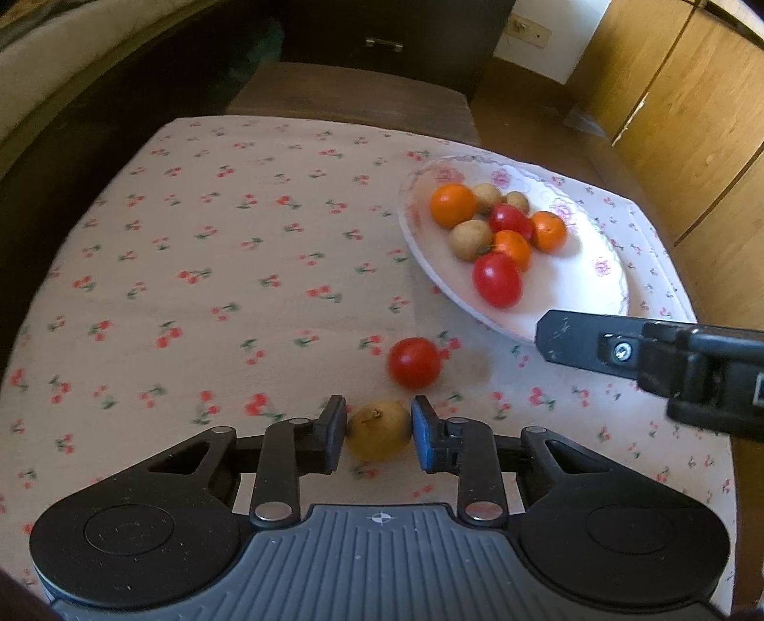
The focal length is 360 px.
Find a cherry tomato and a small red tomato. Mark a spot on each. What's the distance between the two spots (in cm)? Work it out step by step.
Cherry tomato: pixel (497, 281), depth ≈ 20.8 cm
Small red tomato: pixel (505, 216), depth ≈ 24.1 cm
Offset across the image ≈ 5.6 cm
Depth offset = 24.1 − 20.8 = 3.3 cm
Distance = √(offset across the image² + depth offset²) = √(5.6² + 3.3²) = 6.5 cm
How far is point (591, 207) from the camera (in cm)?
33.2
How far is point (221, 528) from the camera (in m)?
0.053
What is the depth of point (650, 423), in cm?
20.8
